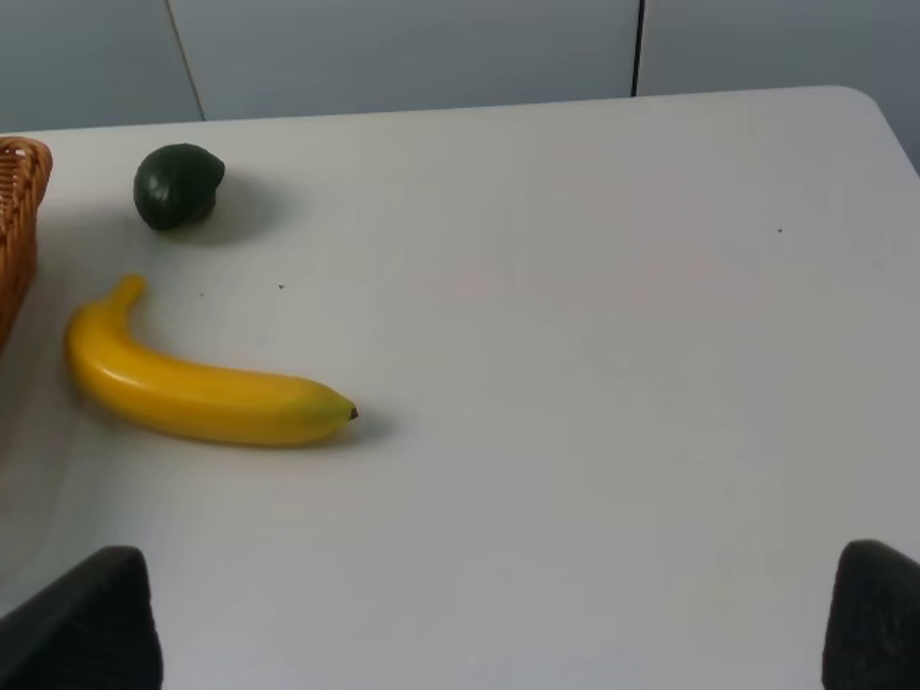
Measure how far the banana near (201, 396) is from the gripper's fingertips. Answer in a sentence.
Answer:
The distance from the fingertips to the banana near (201, 396) is 33.9 cm.
